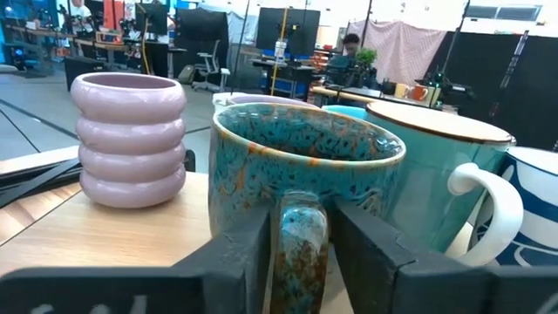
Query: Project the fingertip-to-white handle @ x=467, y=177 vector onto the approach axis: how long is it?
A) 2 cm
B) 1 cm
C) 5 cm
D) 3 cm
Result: C
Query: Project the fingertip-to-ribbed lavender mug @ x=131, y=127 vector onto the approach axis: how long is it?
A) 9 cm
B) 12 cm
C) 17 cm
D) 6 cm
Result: B
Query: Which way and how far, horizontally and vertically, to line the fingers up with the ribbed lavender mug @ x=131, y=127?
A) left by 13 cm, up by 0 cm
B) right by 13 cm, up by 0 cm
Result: A
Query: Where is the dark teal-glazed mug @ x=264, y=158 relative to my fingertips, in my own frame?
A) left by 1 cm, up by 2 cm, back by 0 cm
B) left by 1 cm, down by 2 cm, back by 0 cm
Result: A
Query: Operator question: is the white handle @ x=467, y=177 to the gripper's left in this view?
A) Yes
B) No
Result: B
